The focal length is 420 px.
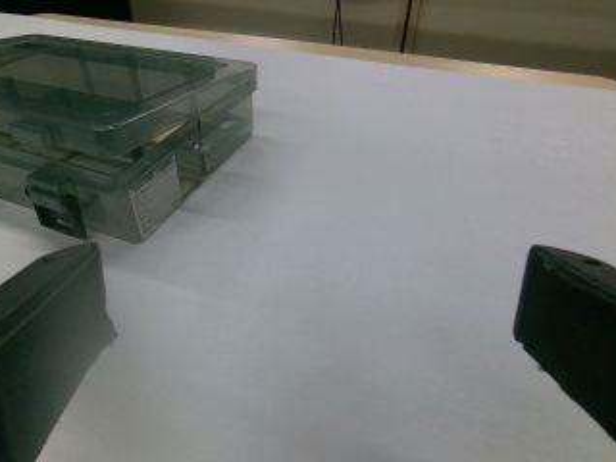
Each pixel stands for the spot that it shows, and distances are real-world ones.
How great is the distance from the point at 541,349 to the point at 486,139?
0.732 feet

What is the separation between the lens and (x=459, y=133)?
290mm

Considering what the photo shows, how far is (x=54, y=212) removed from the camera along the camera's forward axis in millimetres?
186

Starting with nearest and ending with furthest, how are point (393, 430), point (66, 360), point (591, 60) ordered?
point (66, 360)
point (393, 430)
point (591, 60)

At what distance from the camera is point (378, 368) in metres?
0.15

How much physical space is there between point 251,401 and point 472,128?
9.50 inches

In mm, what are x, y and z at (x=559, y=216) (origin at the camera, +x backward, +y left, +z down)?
(-221, -126, -7)

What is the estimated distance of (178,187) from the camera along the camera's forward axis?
21.1 centimetres

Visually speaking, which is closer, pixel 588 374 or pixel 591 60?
pixel 588 374

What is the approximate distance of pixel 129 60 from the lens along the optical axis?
0.933 ft

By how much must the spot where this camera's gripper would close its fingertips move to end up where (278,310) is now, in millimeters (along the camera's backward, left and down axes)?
(-56, 11, 26)

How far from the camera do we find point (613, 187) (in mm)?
243

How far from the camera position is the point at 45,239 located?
0.20 metres

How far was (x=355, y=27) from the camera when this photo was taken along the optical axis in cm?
142.8

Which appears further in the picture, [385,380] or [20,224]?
[20,224]

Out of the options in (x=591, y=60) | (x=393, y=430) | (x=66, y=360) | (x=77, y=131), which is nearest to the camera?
(x=66, y=360)

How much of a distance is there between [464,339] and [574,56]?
1515 mm

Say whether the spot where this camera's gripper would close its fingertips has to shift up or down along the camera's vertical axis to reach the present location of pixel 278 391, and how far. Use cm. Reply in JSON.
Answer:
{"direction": "down", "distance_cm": 4.8}

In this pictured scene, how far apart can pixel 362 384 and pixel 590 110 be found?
0.948ft

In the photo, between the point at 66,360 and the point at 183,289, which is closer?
the point at 66,360

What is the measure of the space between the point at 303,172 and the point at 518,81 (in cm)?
22.9

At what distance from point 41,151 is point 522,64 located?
5.053 feet

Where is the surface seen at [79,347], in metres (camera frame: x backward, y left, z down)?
(-0.078, 0.045, 0.023)

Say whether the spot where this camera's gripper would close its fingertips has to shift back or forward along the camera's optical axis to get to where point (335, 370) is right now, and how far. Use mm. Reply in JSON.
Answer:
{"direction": "forward", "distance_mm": 37}

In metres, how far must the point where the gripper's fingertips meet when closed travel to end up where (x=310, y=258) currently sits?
0.08

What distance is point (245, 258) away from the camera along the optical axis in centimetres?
19.1

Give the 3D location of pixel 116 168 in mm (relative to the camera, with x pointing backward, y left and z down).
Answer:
(-178, 85, -28)
